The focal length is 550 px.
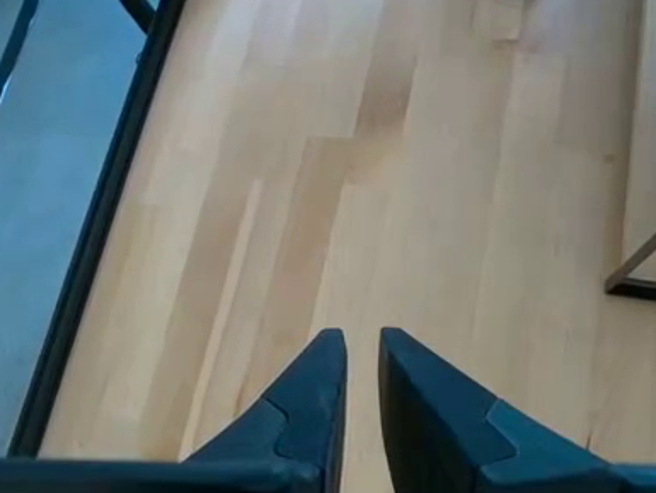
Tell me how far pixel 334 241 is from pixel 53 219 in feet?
4.468

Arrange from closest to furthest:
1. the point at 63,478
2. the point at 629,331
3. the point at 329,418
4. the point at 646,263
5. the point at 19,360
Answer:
the point at 63,478
the point at 329,418
the point at 646,263
the point at 629,331
the point at 19,360

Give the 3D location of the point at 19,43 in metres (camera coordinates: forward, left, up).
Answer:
(1.864, 1.067, 0.701)

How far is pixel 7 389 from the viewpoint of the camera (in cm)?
147.6

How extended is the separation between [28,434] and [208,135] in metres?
0.348

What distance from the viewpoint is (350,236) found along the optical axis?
52.1 cm

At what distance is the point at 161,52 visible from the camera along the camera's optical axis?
0.627 metres

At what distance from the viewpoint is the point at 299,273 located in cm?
52.0

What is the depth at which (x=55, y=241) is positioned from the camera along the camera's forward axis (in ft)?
5.188

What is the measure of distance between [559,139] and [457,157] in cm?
9.1

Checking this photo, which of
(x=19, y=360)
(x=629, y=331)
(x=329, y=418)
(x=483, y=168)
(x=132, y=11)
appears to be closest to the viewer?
(x=329, y=418)

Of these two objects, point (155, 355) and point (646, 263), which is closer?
point (646, 263)

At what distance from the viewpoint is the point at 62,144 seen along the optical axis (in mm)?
1679

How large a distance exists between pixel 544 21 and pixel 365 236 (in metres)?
0.275

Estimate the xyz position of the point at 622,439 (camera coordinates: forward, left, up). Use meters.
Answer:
(0.425, -0.225, -0.148)

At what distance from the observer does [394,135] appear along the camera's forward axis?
543 mm

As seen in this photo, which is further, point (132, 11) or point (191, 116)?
point (132, 11)

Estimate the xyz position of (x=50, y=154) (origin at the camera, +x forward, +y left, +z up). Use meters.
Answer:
(1.678, 0.864, 0.286)

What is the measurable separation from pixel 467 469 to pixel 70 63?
79.26 inches

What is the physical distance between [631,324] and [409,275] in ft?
0.594

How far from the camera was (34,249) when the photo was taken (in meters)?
1.590

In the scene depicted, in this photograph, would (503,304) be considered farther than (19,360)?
No

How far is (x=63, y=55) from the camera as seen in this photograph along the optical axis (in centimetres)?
179.2
